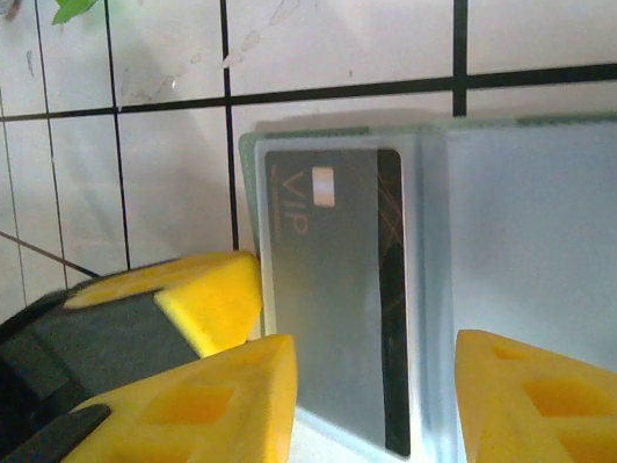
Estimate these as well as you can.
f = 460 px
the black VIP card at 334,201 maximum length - 8.4 centimetres
